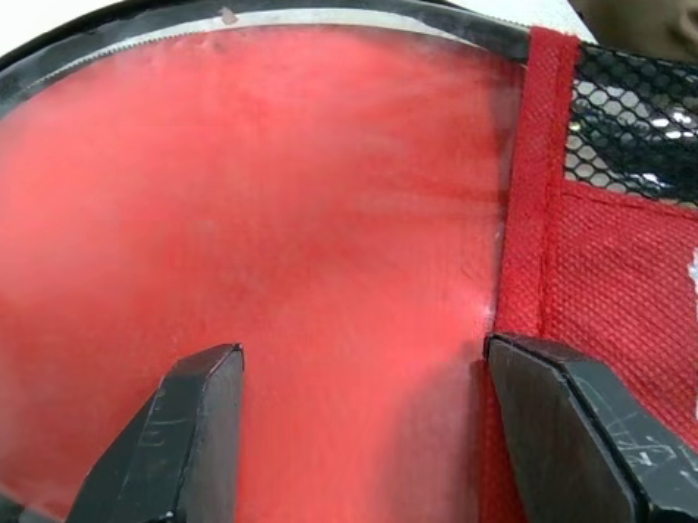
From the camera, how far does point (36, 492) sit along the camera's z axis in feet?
0.30

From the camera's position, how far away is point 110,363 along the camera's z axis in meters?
0.11

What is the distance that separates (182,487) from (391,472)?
1.90 inches

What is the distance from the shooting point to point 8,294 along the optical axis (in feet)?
0.39

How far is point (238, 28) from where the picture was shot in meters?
0.18

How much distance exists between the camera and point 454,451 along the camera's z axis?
10.4 cm

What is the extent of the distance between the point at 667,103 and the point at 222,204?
0.356 feet

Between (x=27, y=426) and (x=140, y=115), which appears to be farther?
(x=140, y=115)

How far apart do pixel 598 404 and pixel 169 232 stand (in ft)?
0.32

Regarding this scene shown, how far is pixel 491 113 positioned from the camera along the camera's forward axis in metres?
0.15

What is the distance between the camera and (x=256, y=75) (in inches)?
6.48

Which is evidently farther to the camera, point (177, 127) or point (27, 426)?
point (177, 127)

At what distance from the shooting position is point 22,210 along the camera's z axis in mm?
133

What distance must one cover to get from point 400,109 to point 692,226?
2.89 inches

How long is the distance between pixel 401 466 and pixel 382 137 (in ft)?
0.27

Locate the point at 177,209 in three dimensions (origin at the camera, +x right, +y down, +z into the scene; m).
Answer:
(-0.041, -0.012, 0.136)

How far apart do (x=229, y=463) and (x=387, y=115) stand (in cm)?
10.0

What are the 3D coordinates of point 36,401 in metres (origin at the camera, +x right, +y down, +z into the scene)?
(-0.059, 0.026, 0.103)

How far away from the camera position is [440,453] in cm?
10.4

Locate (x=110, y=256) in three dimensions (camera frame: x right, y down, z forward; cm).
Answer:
(-5.3, -0.1, 12.7)

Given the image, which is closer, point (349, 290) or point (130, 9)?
point (349, 290)
